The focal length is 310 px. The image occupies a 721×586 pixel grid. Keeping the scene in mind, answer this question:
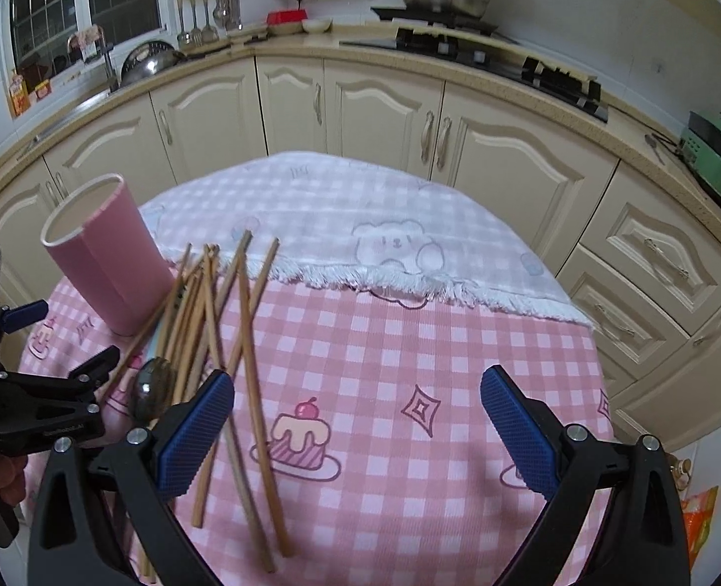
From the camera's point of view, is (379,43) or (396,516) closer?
(396,516)

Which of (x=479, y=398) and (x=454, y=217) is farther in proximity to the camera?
(x=454, y=217)

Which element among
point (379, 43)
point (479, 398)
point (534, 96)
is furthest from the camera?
point (379, 43)

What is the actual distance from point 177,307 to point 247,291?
6.3cm

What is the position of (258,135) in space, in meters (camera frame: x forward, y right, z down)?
(1.143, -0.435, -0.673)

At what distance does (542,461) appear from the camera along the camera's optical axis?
0.208ft

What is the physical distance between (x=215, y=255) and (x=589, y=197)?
649 mm

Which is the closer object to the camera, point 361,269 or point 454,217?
point 361,269

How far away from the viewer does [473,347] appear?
0.208 metres

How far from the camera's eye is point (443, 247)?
0.866ft

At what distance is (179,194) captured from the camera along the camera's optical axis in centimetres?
32.3

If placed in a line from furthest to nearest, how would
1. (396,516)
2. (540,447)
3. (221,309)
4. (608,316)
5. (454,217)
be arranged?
1. (608,316)
2. (454,217)
3. (221,309)
4. (396,516)
5. (540,447)

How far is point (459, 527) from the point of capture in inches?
5.21

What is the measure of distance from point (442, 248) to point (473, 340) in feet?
0.297

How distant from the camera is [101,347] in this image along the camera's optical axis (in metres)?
0.195

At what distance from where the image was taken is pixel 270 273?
0.245m

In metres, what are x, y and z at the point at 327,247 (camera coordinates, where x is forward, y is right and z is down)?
(0.262, -0.029, -0.039)

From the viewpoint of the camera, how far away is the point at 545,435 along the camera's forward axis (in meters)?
0.067

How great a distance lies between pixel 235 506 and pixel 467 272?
24.4 centimetres

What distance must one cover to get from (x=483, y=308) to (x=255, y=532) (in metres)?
0.224

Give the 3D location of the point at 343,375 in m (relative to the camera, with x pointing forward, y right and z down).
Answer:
(0.196, -0.011, 0.054)

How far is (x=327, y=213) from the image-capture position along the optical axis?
0.957 ft

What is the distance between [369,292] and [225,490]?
0.578 feet
